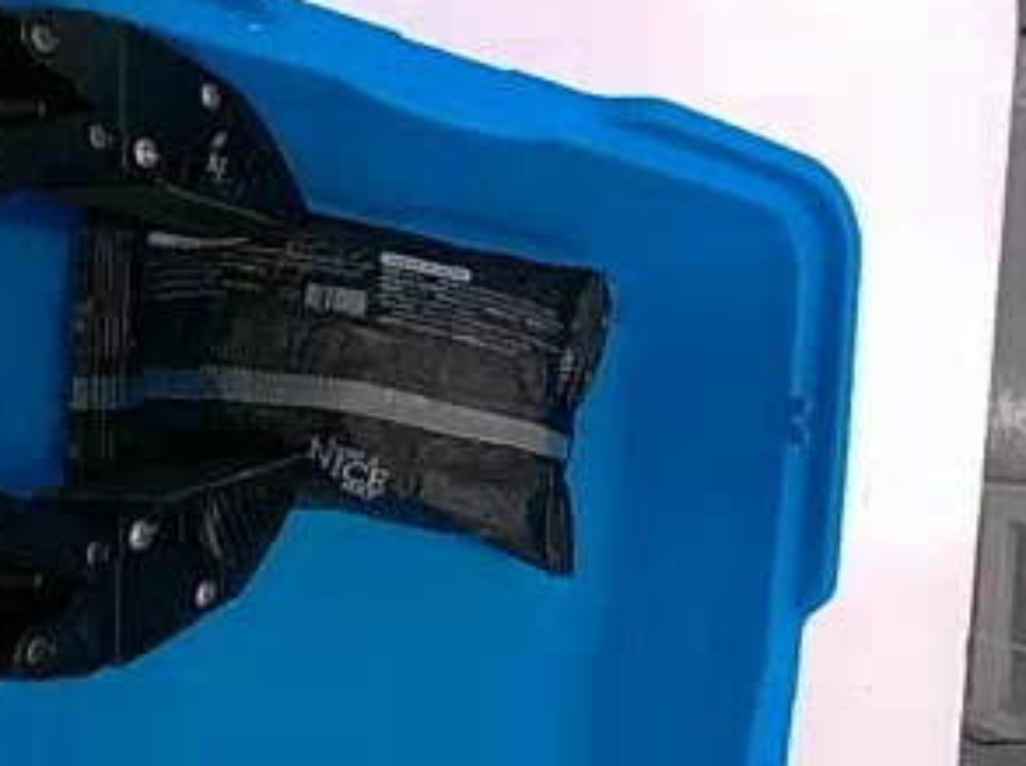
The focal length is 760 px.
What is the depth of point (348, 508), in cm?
20.1
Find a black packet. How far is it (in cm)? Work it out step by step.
Pixel: (376, 355)
Endpoints: (73, 326), (572, 419)
Apparent size = √((572 - 73)² + (419 - 326)²) = 508 px
Physical size ≈ 13.2 cm
Depth = focal length × physical size / apparent size = 760 × 13.2 / 508 = 19.7 cm
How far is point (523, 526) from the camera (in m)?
0.221
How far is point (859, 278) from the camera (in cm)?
21.2
